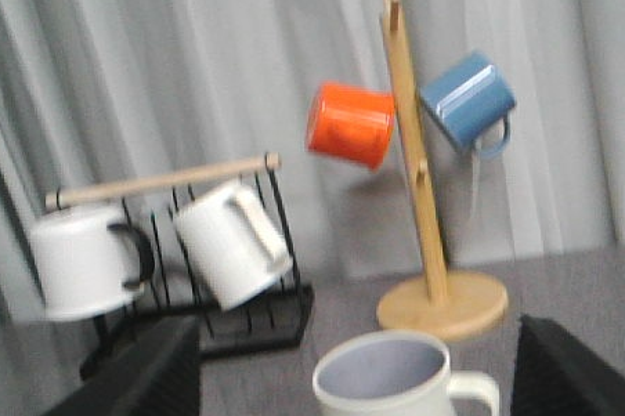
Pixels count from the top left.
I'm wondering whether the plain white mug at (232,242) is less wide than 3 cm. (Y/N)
N

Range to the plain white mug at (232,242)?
64.6 cm

